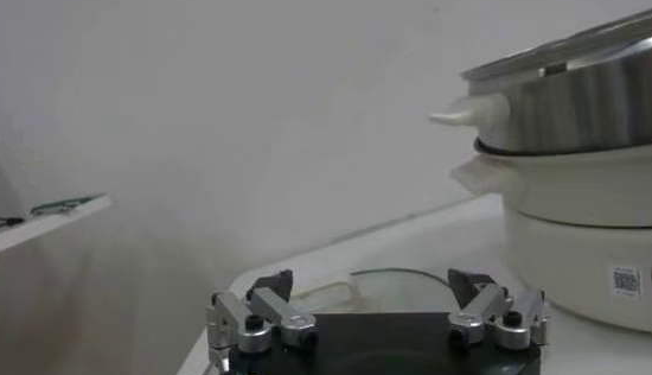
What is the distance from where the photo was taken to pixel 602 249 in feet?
0.85

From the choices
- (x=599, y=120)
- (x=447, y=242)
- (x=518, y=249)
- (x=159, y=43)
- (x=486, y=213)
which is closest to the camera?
(x=599, y=120)

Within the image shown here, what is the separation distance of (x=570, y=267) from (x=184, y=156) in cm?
60.7

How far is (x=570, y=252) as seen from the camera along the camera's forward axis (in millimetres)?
280

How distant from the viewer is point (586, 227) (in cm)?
26.8

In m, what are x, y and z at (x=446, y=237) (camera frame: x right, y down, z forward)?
(0.174, 0.073, 0.555)

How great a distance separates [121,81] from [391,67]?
17.88 inches

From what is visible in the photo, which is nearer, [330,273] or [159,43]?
[330,273]

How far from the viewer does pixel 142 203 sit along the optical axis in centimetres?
72.1

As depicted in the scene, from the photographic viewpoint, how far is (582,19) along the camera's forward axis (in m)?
0.60

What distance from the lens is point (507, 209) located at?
13.41 inches

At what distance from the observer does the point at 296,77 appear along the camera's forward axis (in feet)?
2.15

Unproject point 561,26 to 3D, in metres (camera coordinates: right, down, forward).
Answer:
(0.380, -0.259, 0.607)

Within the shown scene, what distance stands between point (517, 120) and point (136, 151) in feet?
2.07

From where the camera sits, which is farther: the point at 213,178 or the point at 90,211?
the point at 213,178

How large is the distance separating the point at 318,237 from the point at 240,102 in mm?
271

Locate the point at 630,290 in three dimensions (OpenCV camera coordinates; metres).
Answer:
(0.206, 0.069, 0.251)

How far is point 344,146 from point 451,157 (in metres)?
0.18

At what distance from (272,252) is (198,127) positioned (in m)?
0.25

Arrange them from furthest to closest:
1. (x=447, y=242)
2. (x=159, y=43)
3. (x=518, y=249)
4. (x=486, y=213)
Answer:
1. (x=159, y=43)
2. (x=486, y=213)
3. (x=447, y=242)
4. (x=518, y=249)

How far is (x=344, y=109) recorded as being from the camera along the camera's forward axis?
0.66m

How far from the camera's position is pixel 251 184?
2.291 feet

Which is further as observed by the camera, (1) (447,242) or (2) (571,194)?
(1) (447,242)
